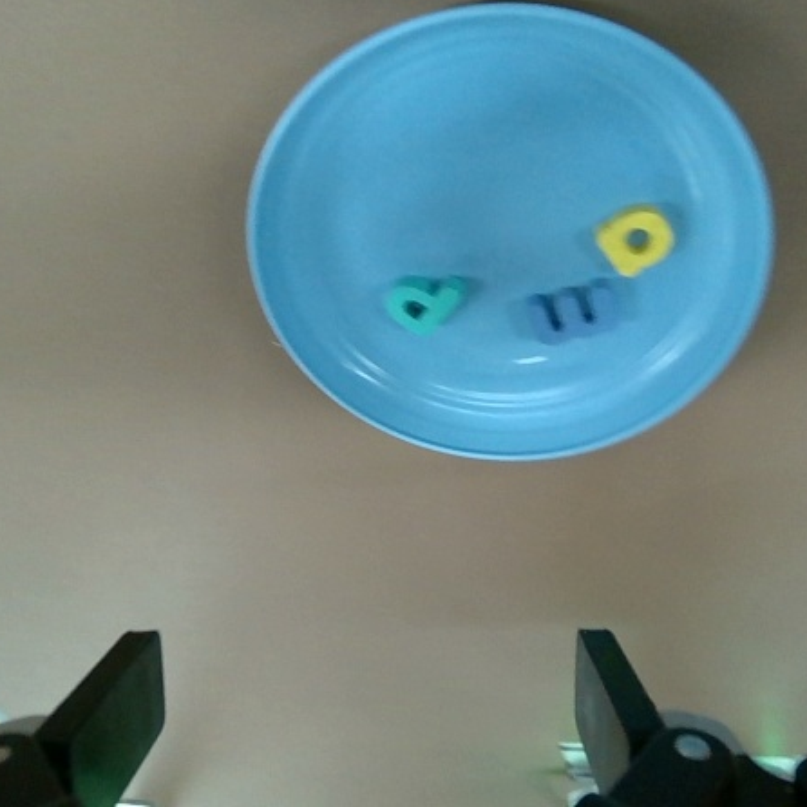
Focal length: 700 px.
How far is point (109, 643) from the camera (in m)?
0.551
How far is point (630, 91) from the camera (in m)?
0.235
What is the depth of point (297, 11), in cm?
24.2
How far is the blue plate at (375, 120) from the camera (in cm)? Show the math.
Actual span ≈ 19.2 cm
Edges: (246, 232), (773, 232)
Span in the image = 773 − 246 = 527 px
Depth = focal length × actual span ÷ span in the image = 700 × 19.2 ÷ 527 = 25.5 cm
